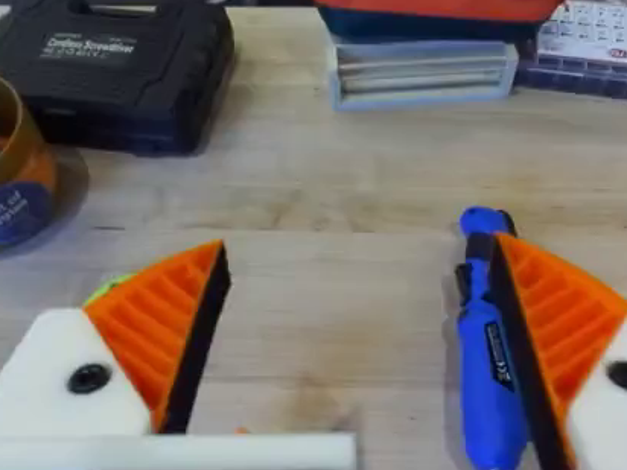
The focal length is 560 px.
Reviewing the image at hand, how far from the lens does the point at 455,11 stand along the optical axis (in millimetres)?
504

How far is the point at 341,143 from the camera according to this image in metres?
0.544

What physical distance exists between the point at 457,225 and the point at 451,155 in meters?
0.079

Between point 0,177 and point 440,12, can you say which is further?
point 440,12

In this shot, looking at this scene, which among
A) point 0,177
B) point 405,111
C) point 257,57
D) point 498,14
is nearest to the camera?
point 0,177

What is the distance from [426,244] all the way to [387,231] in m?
0.036

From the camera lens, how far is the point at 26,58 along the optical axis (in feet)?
1.788

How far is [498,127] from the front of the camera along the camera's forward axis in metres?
0.541

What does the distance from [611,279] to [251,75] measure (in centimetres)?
40.7

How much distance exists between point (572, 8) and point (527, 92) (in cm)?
10.8

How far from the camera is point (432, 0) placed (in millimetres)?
501

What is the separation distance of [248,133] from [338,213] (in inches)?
5.24

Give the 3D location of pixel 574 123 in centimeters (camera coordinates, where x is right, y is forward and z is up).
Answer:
(26.0, 53.7, 11.1)

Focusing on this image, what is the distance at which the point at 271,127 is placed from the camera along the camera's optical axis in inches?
22.14

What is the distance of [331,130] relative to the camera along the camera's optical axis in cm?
55.4

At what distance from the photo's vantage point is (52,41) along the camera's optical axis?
21.89 inches

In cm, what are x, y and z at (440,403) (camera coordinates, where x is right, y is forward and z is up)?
(9.4, 40.8, -12.5)

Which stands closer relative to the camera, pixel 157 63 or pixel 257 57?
pixel 157 63

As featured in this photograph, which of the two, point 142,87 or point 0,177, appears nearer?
point 0,177

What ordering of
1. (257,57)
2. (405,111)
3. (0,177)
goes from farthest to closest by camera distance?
1. (257,57)
2. (405,111)
3. (0,177)

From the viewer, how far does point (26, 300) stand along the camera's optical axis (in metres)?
0.480

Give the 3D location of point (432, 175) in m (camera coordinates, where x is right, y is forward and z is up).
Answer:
(0.112, 0.516, 0.056)

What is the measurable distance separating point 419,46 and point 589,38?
179 millimetres
